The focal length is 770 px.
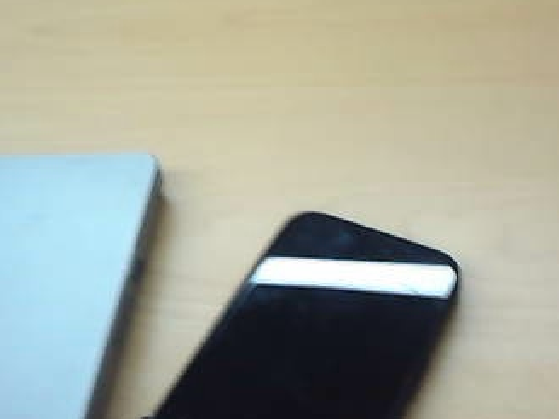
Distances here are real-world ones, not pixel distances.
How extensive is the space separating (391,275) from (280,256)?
0.048 m

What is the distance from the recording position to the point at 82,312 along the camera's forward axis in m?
0.316

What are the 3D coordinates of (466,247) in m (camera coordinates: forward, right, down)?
(0.343, 0.081, 0.016)

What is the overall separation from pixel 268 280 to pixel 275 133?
0.110 metres

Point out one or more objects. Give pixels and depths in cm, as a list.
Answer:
- phone [341,378]: 29.2 cm

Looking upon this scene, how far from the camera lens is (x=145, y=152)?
0.380 metres

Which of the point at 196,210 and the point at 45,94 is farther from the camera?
the point at 45,94

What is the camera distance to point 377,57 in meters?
0.449

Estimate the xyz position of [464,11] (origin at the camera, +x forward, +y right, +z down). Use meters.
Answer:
(0.470, 0.112, -0.121)

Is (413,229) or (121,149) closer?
(413,229)

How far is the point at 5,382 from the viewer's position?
298 mm

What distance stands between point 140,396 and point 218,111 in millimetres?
177

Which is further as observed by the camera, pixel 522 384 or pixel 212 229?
pixel 212 229

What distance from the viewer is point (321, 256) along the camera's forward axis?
333 mm

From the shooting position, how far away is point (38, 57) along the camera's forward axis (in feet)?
1.622

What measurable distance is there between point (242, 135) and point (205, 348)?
0.142 m

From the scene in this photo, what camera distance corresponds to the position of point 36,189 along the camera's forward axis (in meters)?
0.371

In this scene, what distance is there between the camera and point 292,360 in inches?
11.78
